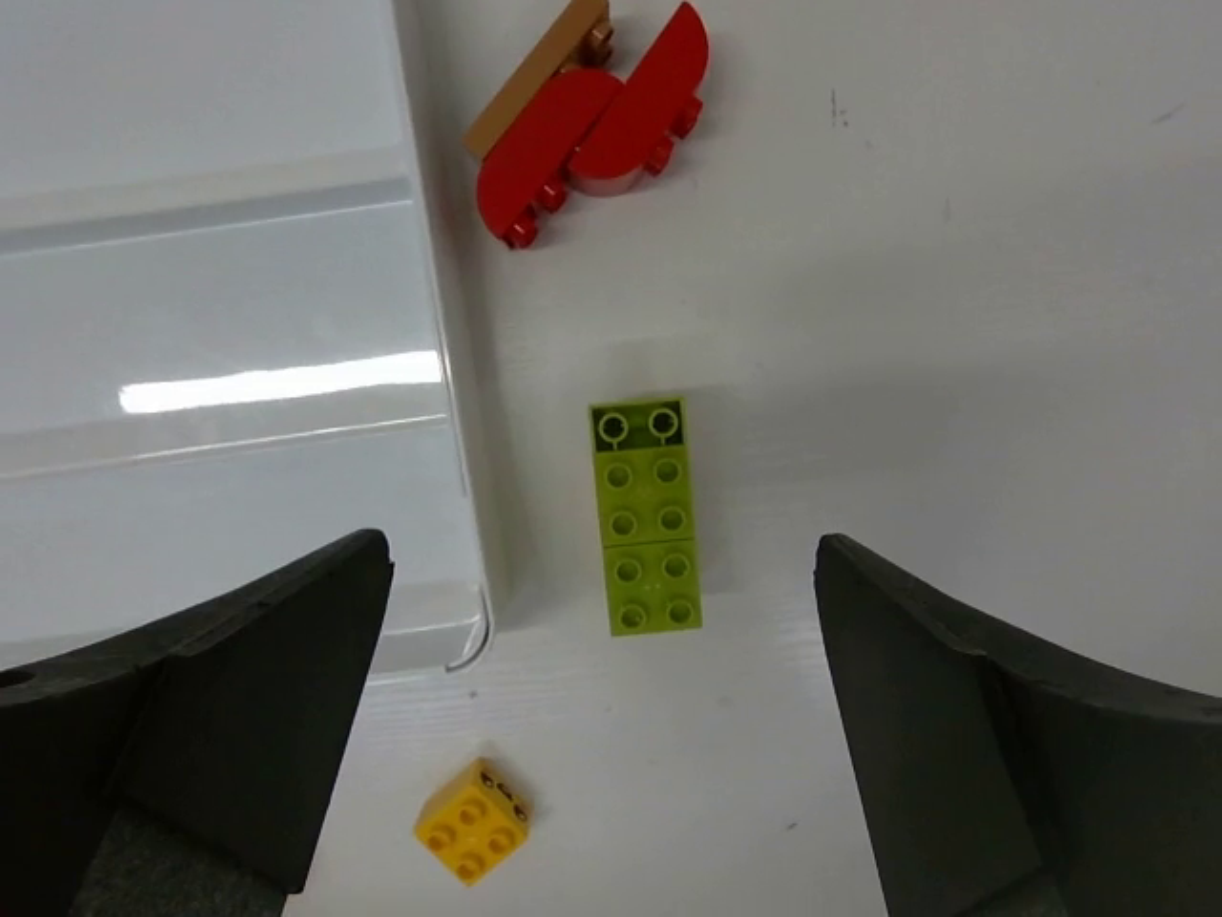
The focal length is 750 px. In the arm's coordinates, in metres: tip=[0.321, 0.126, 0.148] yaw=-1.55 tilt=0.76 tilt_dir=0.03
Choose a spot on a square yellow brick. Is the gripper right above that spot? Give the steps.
Square yellow brick: at (472, 822)
Going straight down, the gripper lands at: (612, 480)
Error right in the picture ≈ -0.053 m
Error up in the picture ≈ -0.134 m
Picture right, in the arm's axes = (cos(yaw), sin(yaw)) = (cos(-1.55), sin(-1.55)) = (0.021, -1.000)
Picture up, in the arm's axes = (-sin(yaw), cos(yaw)) = (1.000, 0.021)
Move = error right × picture right + error up × picture up = -0.053 × (0.021, -1.000) + (-0.134) × (1.000, 0.021) = (-0.135, 0.050) m
Goal = tip + move = (0.321, 0.126) + (-0.135, 0.050) = (0.186, 0.176) m
Length of the move = √((-0.135)² + 0.050²) = 0.144 m
Lined up (within 0.02 m)? 0.144 ≥ 0.02, so no
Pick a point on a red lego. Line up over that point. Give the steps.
Red lego: at (659, 106)
Going straight down, the gripper lands at: (612, 480)
Error right in the picture ≈ 0.014 m
Error up in the picture ≈ 0.118 m
Picture right, in the arm's axes = (cos(yaw), sin(yaw)) = (cos(-1.55), sin(-1.55)) = (0.021, -1.000)
Picture up, in the arm's axes = (-sin(yaw), cos(yaw)) = (1.000, 0.021)
Move = error right × picture right + error up × picture up = 0.014 × (0.021, -1.000) + 0.118 × (1.000, 0.021) = (0.118, -0.012) m
Goal = tip + move = (0.321, 0.126) + (0.118, -0.012) = (0.439, 0.114) m
Length of the move = √(0.118² + (-0.012)²) = 0.119 m
Already lined up (within 0.02 m)? 0.119 ≥ 0.02, so no
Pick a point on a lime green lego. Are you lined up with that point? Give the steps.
Lime green lego: at (642, 476)
Going straight down, the gripper lands at: (612, 480)
Error right in the picture ≈ 0.010 m
Error up in the picture ≈ 0.001 m
Picture right, in the arm's axes = (cos(yaw), sin(yaw)) = (cos(-1.55), sin(-1.55)) = (0.021, -1.000)
Picture up, in the arm's axes = (-sin(yaw), cos(yaw)) = (1.000, 0.021)
Move = error right × picture right + error up × picture up = 0.010 × (0.021, -1.000) + 0.001 × (1.000, 0.021) = (0.001, -0.010) m
Goal = tip + move = (0.321, 0.126) + (0.001, -0.010) = (0.322, 0.116) m
Length of the move = √(0.001² + (-0.010)²) = 0.010 m
Lined up (within 0.02 m)? 0.010 < 0.02, so yes
